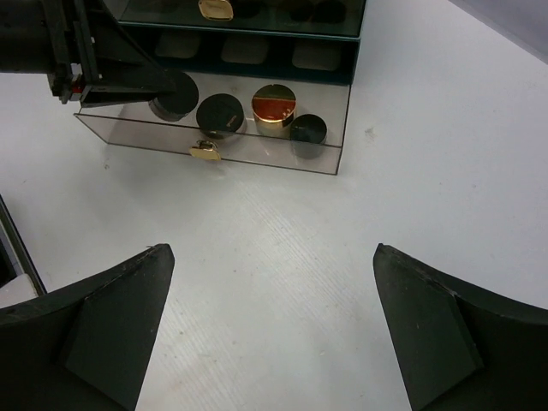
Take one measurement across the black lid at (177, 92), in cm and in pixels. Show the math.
Physical size ≈ 5.2 cm
Endpoints: (164, 120), (186, 75)
Size in the image = √((186 − 164)² + (120 − 75)²) = 50 px
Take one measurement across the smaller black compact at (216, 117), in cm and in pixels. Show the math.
Physical size ≈ 6.1 cm
Endpoints: (197, 124), (242, 109)
Size in the image = √((242 − 197)² + (124 − 109)²) = 47 px
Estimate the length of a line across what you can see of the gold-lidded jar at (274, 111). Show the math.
Physical size ≈ 5.1 cm
Endpoints: (253, 111), (295, 111)
Size in the image = 295 − 253 = 42 px
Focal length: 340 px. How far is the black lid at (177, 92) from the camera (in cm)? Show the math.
Depth = focal length × physical size / size in the image = 340 × 5.2 / 50 = 35.4 cm
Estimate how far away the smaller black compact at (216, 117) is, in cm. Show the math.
Depth = focal length × physical size / size in the image = 340 × 6.1 / 47 = 44.1 cm
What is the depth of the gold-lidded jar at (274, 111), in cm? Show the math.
Depth = focal length × physical size / size in the image = 340 × 5.1 / 42 = 41.3 cm
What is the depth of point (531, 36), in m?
0.489
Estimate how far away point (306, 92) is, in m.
0.472
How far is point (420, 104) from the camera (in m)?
0.449
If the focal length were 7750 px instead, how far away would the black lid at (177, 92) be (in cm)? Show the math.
Depth = focal length × physical size / size in the image = 7750 × 5.2 / 50 = 806.0 cm
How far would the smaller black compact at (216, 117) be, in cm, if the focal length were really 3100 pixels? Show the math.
Depth = focal length × physical size / size in the image = 3100 × 6.1 / 47 = 402.3 cm
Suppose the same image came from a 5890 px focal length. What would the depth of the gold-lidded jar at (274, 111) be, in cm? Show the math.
Depth = focal length × physical size / size in the image = 5890 × 5.1 / 42 = 715.2 cm
